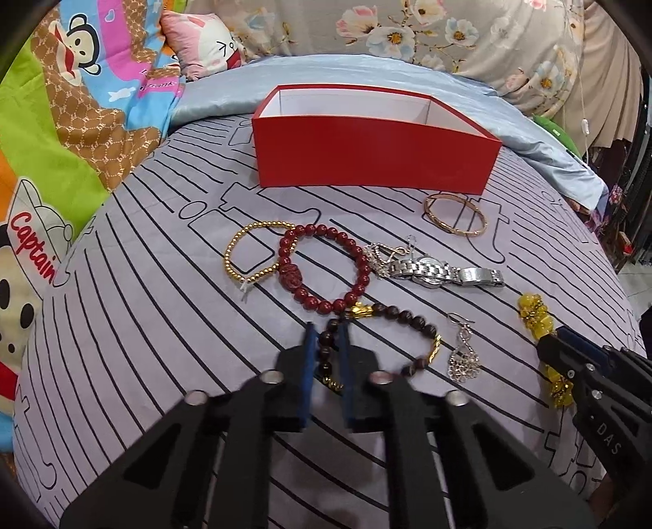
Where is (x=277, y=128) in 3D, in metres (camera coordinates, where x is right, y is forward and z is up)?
(-0.037, 0.168, 0.103)

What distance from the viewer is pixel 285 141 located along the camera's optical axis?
178mm

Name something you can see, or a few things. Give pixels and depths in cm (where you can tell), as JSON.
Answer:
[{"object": "grey striped sheet", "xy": [163, 326], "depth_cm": 12.3}, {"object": "dark bead bracelet", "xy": [391, 338]}]

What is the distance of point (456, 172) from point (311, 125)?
0.14 m

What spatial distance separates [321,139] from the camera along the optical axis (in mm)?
178

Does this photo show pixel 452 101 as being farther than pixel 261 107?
Yes

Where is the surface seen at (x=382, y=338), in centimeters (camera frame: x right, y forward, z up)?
(3.0, 12.8, -4.0)

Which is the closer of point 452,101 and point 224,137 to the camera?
point 224,137

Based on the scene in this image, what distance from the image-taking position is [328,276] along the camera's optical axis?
6.00 inches

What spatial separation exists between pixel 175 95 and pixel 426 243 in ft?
1.81

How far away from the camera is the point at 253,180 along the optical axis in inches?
8.65

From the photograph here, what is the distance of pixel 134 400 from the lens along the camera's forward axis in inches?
3.60

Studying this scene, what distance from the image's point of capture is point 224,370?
111mm

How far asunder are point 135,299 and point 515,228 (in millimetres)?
325

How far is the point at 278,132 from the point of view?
17.1 centimetres

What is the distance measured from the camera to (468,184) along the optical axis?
0.21 m

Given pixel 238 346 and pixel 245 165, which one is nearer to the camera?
pixel 238 346

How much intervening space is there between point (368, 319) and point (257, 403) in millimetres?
84
